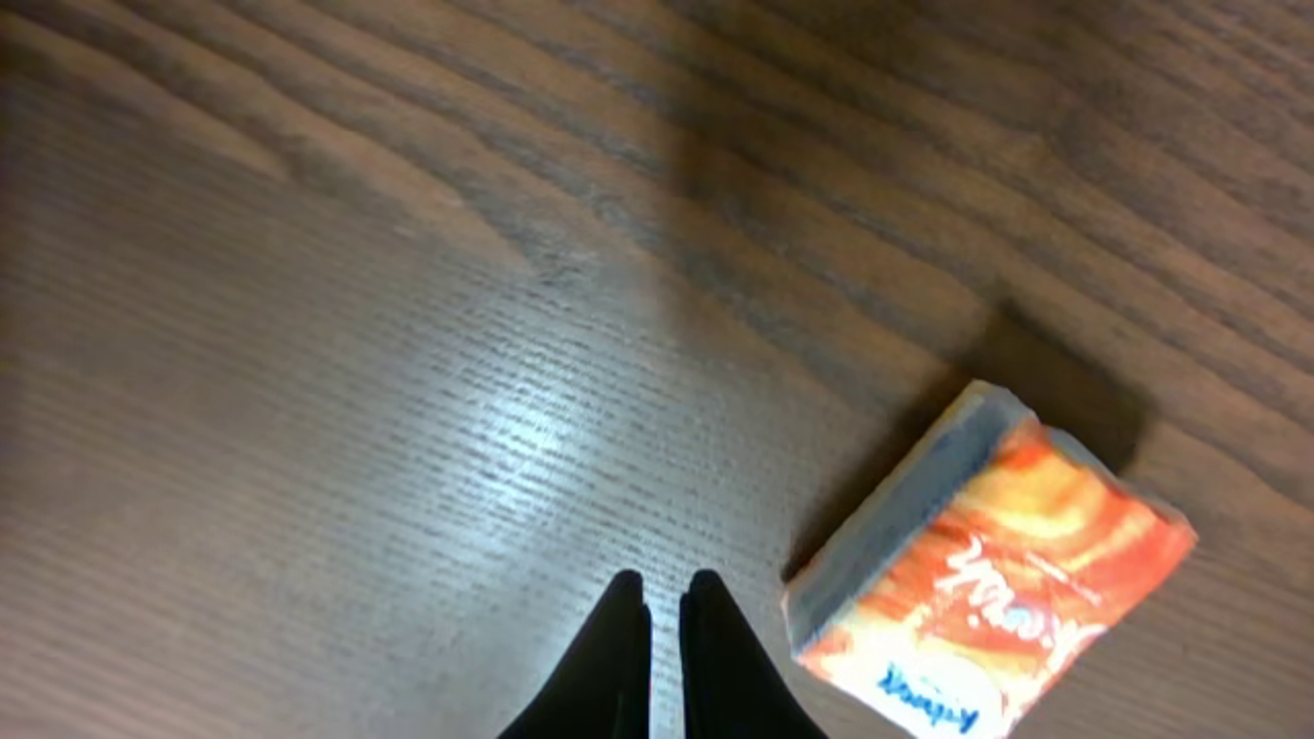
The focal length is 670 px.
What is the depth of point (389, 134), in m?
0.145
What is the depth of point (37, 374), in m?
0.165
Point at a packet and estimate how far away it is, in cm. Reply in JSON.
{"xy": [996, 555], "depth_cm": 13.0}
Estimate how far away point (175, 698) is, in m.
0.192
